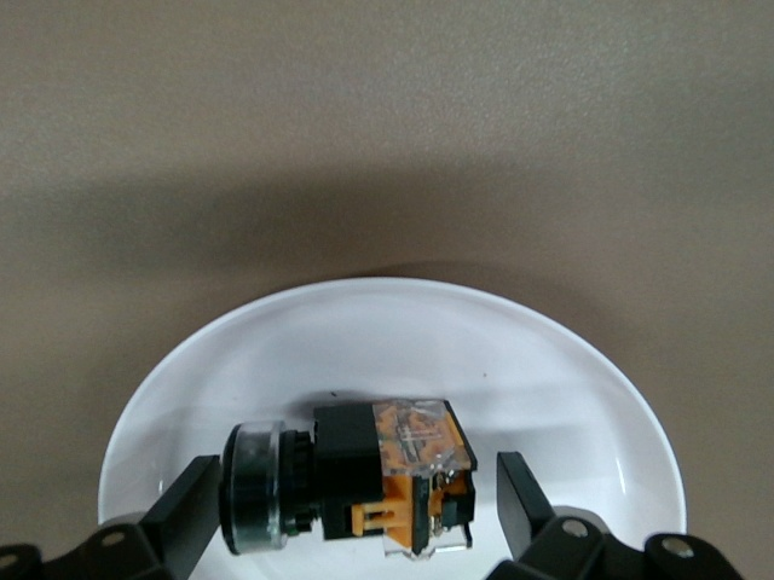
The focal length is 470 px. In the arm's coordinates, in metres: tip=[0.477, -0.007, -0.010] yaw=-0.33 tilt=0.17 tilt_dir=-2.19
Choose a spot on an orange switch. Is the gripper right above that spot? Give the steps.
Orange switch: at (352, 477)
Where the gripper would land: (358, 462)
Offset right in the image ≈ 0.004 m
Offset up in the image ≈ 0.023 m, ignoring height (the point only appears below the landing spot because of the viewpoint)
Image right, in the arm's axes = (cos(yaw), sin(yaw)) = (cos(-0.33), sin(-0.33)) = (0.946, -0.324)
Image up, in the arm's axes = (-sin(yaw), cos(yaw)) = (0.324, 0.946)
Move = offset right · image right + offset up · image up = 0.004 · (0.946, -0.324) + 0.023 · (0.324, 0.946) = (0.011, 0.020) m
New position = tip + move = (0.477, -0.007) + (0.011, 0.020) = (0.488, 0.013) m
Length of the move = √(0.011² + 0.020²) = 0.023 m
Lined up (within 0.02 m)? 0.023 ≥ 0.02, so no
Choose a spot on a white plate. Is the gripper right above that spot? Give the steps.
White plate: at (387, 338)
Where the gripper would land: (358, 462)
Offset right in the image ≈ 0.012 m
Offset up in the image ≈ 0.049 m
Image right, in the arm's axes = (cos(yaw), sin(yaw)) = (cos(-0.33), sin(-0.33)) = (0.946, -0.324)
Image up, in the arm's axes = (-sin(yaw), cos(yaw)) = (0.324, 0.946)
Move = offset right · image right + offset up · image up = 0.012 · (0.946, -0.324) + 0.049 · (0.324, 0.946) = (0.027, 0.042) m
New position = tip + move = (0.477, -0.007) + (0.027, 0.042) = (0.504, 0.035) m
Length of the move = √(0.027² + 0.042²) = 0.050 m
Lined up (within 0.02 m)? 0.050 ≥ 0.02, so no
